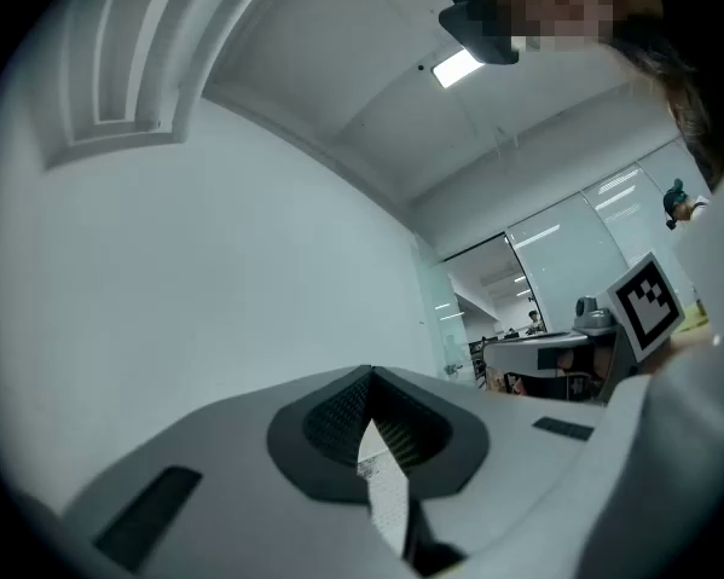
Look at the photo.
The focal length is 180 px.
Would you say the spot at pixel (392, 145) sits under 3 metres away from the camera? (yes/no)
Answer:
Yes
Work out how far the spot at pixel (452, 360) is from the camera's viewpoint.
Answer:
1.47 metres
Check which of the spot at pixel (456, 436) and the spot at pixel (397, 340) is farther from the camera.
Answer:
The spot at pixel (397, 340)
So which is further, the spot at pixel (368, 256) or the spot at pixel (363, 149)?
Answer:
The spot at pixel (363, 149)
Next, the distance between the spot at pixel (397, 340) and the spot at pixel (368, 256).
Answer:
0.57 metres
